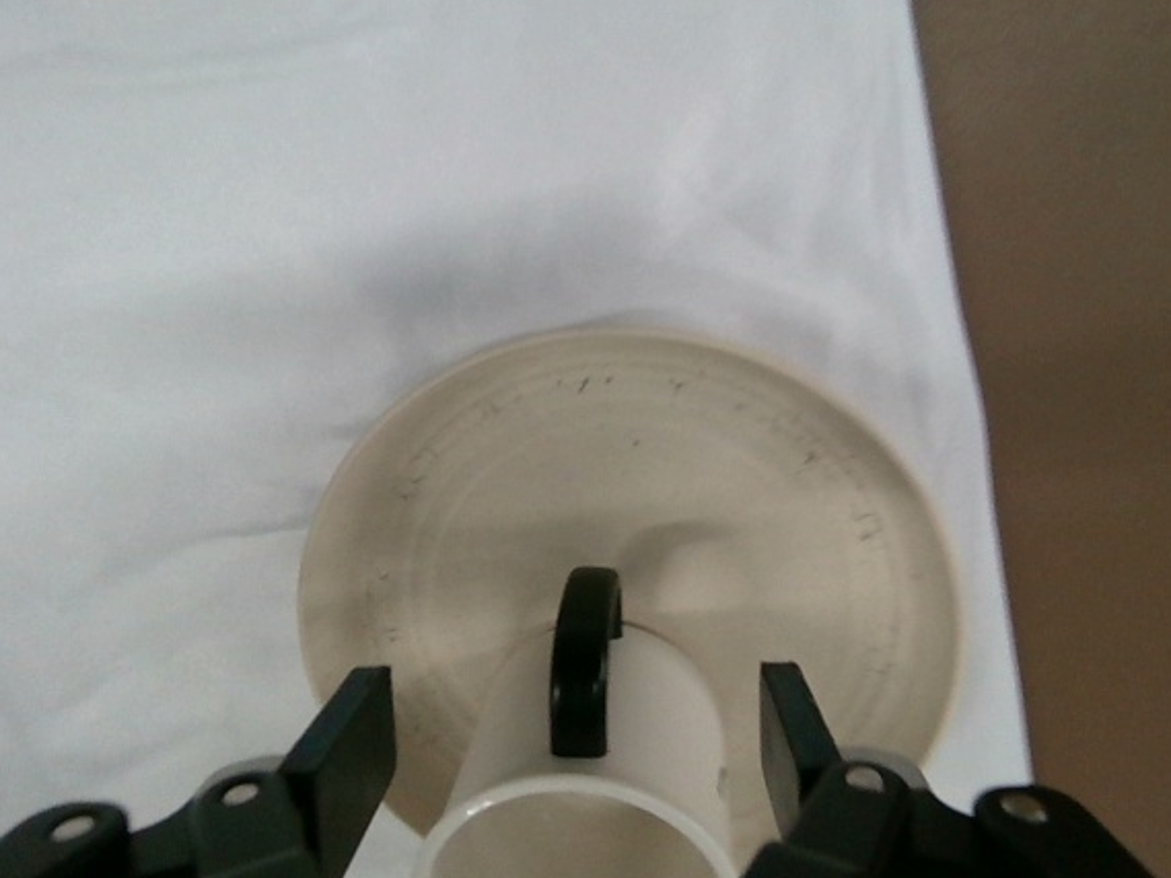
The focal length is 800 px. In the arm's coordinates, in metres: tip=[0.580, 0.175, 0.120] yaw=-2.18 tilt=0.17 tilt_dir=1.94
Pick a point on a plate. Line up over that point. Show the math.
Plate: pixel (645, 443)
Going straight down, the gripper lands at: (625, 491)
Offset right in the picture ≈ 0.007 m
Offset up in the picture ≈ 0.017 m
Picture right, in the arm's axes = (cos(yaw), sin(yaw)) = (cos(-2.18), sin(-2.18)) = (-0.572, -0.820)
Picture up, in the arm's axes = (-sin(yaw), cos(yaw)) = (0.820, -0.572)
Move = offset right × picture right + offset up × picture up = 0.007 × (-0.572, -0.820) + 0.017 × (0.820, -0.572) = (0.010, -0.015) m
Target = tip + move = (0.580, 0.175) + (0.010, -0.015) = (0.590, 0.160) m
Distance to move = √(0.010² + (-0.015)²) = 0.018 m
Lined up to begin with (within 0.02 m)? 0.018 < 0.02, so yes
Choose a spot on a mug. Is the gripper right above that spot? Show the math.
Mug: pixel (665, 726)
Going straight down, the gripper lands at: (625, 491)
Offset right in the picture ≈ 0.015 m
Offset up in the picture ≈ -0.060 m
Picture right, in the arm's axes = (cos(yaw), sin(yaw)) = (cos(-2.18), sin(-2.18)) = (-0.572, -0.820)
Picture up, in the arm's axes = (-sin(yaw), cos(yaw)) = (0.820, -0.572)
Move = offset right × picture right + offset up × picture up = 0.015 × (-0.572, -0.820) + (-0.060) × (0.820, -0.572) = (-0.058, 0.022) m
Target = tip + move = (0.580, 0.175) + (-0.058, 0.022) = (0.522, 0.197) m
Distance to move = √((-0.058)² + 0.022²) = 0.062 m
Lined up (within 0.02 m)? 0.062 ≥ 0.02, so no
